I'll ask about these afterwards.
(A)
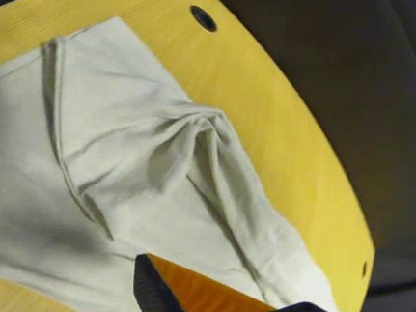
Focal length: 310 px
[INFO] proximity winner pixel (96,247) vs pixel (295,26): Pixel (96,247)
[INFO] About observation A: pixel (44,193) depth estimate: 166 mm
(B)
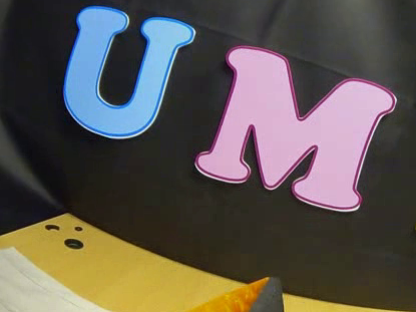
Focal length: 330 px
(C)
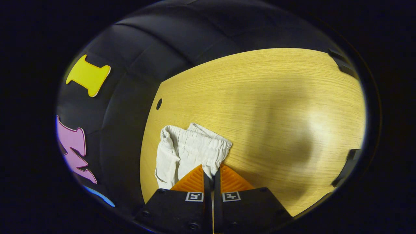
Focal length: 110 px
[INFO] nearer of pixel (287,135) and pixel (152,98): Pixel (287,135)
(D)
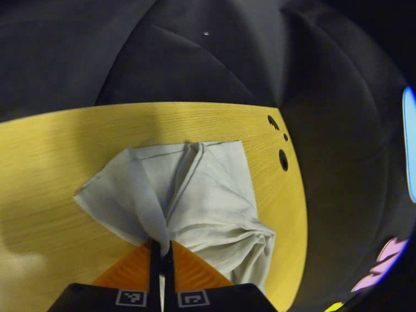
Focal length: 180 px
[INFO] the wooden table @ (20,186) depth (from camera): 67 mm
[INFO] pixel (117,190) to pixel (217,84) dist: 467 mm
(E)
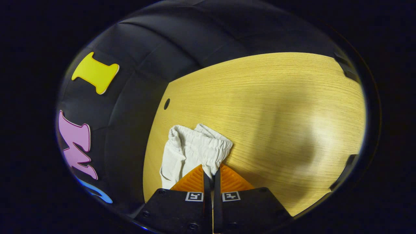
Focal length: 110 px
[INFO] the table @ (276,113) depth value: 102 mm
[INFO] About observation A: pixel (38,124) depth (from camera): 177 mm
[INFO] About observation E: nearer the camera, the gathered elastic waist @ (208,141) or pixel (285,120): Pixel (285,120)
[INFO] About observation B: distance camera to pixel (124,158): 756 mm
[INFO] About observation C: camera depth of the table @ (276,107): 103 mm
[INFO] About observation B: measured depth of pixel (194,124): 679 mm
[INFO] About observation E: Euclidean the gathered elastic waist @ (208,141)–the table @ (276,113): 95 mm
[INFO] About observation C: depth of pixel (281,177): 74 mm
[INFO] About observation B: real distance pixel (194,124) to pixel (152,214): 272 mm
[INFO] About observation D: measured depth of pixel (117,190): 120 mm
